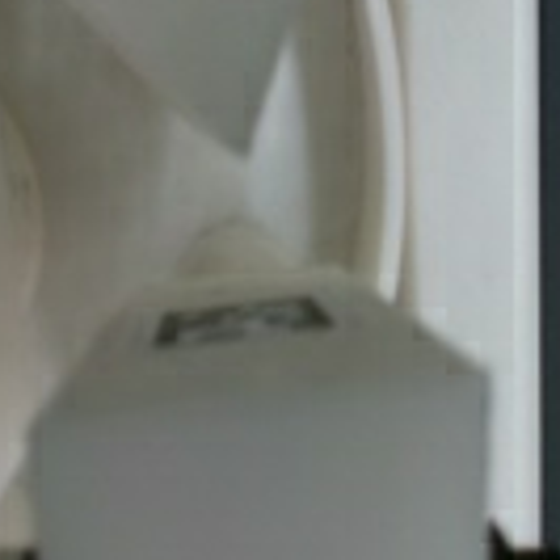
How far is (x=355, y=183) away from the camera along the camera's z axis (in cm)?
12.8

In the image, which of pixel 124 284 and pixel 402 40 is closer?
pixel 402 40

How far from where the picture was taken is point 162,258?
13.3cm

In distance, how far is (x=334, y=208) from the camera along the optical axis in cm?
13.1

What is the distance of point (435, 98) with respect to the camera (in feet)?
0.353

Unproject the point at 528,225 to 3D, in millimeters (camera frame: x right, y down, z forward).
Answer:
(41, -5, 113)

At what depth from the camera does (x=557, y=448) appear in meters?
0.156

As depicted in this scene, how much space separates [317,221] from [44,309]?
5.6cm

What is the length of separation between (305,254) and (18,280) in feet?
0.180

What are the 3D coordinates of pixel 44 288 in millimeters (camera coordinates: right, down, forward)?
(-48, 1, 132)

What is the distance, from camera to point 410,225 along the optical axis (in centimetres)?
11.3

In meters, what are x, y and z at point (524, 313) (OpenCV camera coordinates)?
(0.042, 0.003, 0.116)

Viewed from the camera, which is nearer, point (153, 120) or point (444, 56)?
point (444, 56)

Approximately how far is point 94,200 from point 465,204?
0.070m

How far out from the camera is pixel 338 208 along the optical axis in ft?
0.427

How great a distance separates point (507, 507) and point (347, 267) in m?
0.038

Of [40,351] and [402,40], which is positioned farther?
[40,351]

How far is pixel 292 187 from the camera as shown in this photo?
13.1 centimetres

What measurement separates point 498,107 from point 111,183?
7.2 centimetres

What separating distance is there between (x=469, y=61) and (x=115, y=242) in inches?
2.74

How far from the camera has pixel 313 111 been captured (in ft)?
0.419
